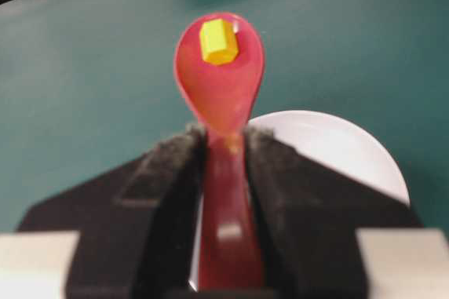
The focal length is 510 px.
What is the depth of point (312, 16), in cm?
50.9
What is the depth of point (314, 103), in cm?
44.7
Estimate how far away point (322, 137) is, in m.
0.369
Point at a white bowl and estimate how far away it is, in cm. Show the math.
Position in the image: (337, 150)
Opposite edges: (272, 113), (402, 174)
Size in the image = sqrt((402 - 272)**2 + (174 - 113)**2) = 144 px
True size ~ 10.0 cm
Depth = focal length * true size / size in the image = 510 * 10.0 / 144 = 35.4 cm
